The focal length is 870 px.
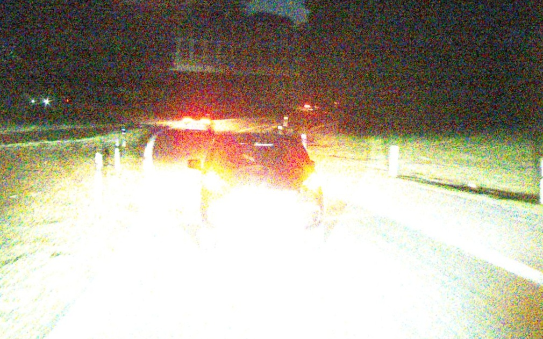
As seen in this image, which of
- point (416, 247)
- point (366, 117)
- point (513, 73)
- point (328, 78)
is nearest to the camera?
point (416, 247)

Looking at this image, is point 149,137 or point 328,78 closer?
point 149,137

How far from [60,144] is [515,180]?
2313cm

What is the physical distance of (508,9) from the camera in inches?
1905

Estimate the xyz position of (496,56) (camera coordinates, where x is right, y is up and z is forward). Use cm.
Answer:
(1298, 621, 4927)

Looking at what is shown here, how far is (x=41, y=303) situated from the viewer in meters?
7.83

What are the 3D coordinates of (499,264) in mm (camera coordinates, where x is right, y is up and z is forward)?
(2659, -1058, 10033)

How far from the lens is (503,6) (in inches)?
1848

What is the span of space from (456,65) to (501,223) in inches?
1313

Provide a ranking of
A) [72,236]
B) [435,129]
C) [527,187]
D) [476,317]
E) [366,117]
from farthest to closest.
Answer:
[366,117], [435,129], [527,187], [72,236], [476,317]

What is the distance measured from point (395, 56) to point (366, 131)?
8.32 metres

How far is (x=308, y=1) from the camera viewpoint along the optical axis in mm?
71721

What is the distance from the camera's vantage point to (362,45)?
53006 mm

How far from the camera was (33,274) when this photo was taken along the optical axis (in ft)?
30.7

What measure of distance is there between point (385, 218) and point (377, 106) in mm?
36748

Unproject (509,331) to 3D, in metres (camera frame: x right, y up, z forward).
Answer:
(1.85, -1.20, 6.69)

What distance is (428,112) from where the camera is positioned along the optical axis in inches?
1996

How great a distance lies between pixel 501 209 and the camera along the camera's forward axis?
17327 mm

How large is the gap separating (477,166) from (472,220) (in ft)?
60.0

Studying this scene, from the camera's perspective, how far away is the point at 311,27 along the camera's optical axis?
2688 inches

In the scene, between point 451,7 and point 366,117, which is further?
point 366,117

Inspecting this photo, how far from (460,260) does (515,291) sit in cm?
208

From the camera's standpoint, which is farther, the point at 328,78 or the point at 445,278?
the point at 328,78
